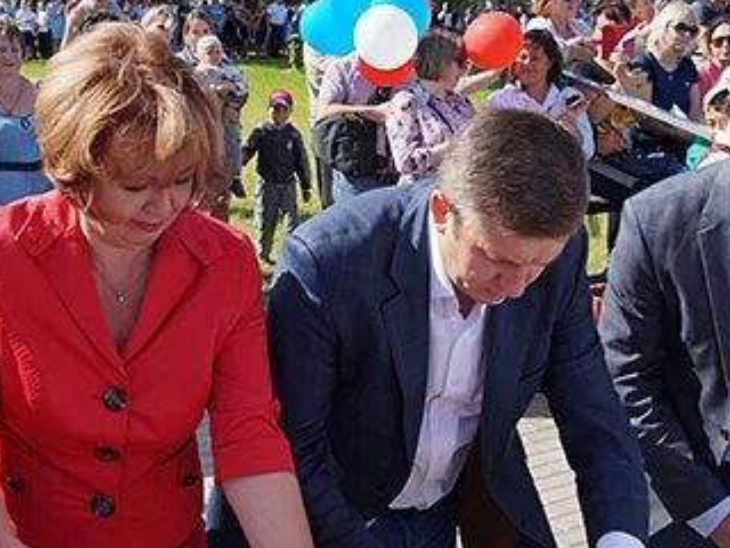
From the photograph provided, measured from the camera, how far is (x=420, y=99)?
703cm

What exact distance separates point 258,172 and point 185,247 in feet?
24.2

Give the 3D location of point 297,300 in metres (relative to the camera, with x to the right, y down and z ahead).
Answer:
(-0.13, 0.05, 2.20)

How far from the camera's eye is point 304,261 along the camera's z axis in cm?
222

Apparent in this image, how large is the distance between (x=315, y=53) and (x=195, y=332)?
631cm

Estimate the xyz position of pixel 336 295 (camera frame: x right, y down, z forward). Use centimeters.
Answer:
(-5, 4, 220)

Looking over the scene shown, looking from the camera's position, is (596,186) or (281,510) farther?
(596,186)

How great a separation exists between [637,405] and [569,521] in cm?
257

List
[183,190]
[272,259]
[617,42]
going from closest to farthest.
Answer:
[183,190], [272,259], [617,42]

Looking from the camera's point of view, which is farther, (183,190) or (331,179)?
(331,179)

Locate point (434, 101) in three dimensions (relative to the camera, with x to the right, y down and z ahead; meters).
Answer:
(0.41, -1.01, 7.06)

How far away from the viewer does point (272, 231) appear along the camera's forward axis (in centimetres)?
946

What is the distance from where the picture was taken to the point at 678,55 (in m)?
8.57

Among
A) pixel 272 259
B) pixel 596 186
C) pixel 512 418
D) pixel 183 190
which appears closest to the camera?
pixel 183 190

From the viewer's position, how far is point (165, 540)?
211cm

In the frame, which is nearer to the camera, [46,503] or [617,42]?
[46,503]

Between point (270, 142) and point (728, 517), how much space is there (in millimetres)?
6987

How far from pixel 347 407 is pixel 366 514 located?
11.0 inches

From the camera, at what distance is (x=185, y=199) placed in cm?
193

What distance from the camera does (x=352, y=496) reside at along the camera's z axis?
241cm

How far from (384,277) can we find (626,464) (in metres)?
0.66

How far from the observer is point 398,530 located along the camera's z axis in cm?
247

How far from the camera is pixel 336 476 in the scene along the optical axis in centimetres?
238
